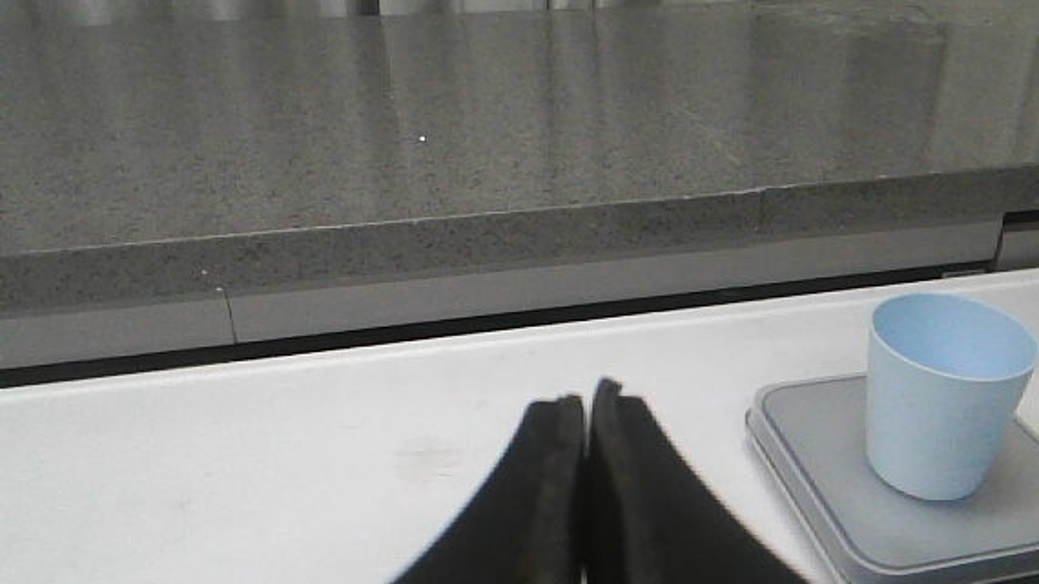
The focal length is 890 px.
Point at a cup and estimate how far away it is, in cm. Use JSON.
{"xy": [937, 395], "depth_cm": 40.7}
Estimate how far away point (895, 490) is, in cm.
45.2
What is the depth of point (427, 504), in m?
0.496
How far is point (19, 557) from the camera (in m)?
0.461
